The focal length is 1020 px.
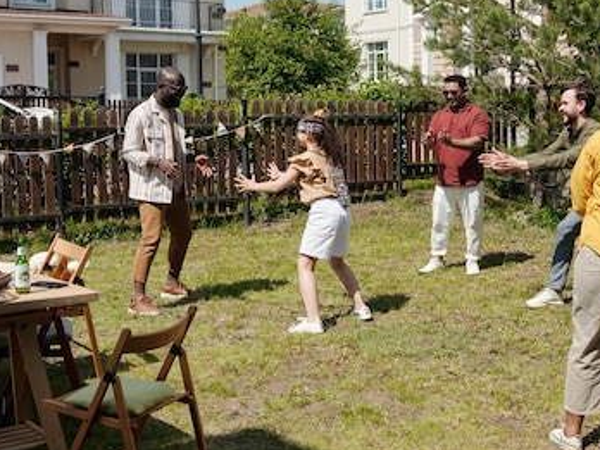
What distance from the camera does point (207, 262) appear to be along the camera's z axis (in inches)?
442

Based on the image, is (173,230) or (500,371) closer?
(500,371)

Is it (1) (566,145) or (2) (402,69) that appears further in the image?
(2) (402,69)

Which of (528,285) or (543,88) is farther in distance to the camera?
(543,88)

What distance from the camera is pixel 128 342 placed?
4.31m

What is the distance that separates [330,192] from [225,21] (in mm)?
28474

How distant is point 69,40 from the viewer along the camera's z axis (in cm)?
3234

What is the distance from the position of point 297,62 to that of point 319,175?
22.0 metres

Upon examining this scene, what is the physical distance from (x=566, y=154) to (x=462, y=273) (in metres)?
2.44

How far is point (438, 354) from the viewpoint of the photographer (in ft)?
23.2

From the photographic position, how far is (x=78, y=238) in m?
12.6

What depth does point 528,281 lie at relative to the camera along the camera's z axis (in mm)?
9476

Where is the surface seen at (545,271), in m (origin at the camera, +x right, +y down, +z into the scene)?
(2.44, 0.46, 9.96)

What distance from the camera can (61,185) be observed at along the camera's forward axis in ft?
41.6

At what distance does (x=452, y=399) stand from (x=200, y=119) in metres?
8.47

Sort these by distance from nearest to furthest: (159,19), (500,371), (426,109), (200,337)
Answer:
(500,371) < (200,337) < (426,109) < (159,19)

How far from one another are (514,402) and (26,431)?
2.73 metres

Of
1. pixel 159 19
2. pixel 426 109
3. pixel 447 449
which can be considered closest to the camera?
pixel 447 449

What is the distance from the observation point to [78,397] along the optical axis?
187 inches

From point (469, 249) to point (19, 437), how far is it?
5.70 m

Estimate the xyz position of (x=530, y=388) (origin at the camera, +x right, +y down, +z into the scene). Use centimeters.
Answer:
(142, 102, 622)

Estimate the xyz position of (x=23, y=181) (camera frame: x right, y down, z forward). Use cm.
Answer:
(-329, -52, 1253)

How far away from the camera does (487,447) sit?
5277 mm
